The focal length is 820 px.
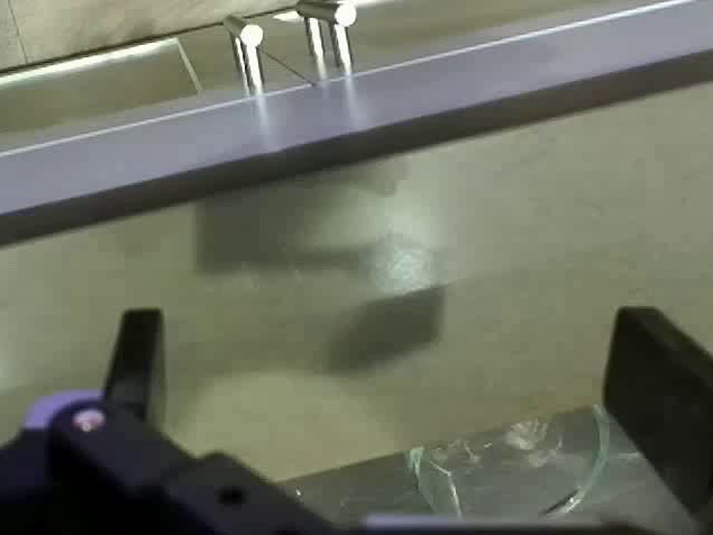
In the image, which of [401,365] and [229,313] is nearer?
[229,313]

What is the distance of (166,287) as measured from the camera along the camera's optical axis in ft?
0.727

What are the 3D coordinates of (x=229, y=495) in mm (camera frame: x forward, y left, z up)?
(93, 15, -26)

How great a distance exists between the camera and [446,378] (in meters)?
0.258

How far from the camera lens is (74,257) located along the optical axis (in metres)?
0.211

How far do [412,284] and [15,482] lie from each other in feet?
0.486

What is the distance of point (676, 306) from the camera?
0.266 m

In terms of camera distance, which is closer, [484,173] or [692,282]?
[484,173]

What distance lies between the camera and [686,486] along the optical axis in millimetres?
141

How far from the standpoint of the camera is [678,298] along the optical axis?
0.872ft

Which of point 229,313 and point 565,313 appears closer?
point 229,313

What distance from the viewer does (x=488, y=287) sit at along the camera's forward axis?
24.8 cm

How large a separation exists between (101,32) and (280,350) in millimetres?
1044

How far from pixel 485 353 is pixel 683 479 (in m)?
0.116

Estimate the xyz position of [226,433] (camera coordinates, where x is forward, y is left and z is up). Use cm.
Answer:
(24.6, 4.0, -5.0)

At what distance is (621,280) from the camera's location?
25.8cm

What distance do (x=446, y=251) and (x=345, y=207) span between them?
3.3cm

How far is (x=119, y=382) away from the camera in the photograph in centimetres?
12.9

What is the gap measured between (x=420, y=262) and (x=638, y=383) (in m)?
0.089

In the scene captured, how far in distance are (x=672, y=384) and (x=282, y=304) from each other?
4.46 inches

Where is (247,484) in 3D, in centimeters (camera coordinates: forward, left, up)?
(9.3, 1.3, -2.5)
